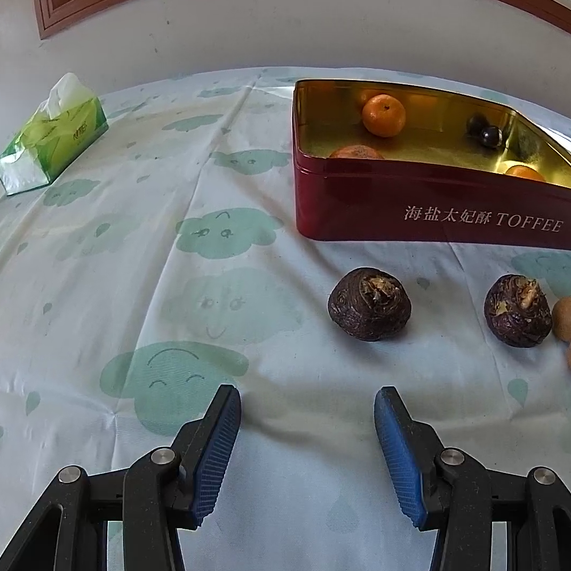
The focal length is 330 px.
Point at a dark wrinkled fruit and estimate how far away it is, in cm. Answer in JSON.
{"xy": [371, 306], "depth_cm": 13.4}
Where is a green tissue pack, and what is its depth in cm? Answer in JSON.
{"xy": [68, 123], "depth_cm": 25.8}
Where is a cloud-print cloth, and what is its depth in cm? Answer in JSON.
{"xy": [77, 318], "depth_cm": 15.0}
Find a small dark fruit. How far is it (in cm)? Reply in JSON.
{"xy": [492, 135], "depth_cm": 26.8}
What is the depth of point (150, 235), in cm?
18.9
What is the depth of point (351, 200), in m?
0.16
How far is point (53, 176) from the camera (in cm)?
25.2
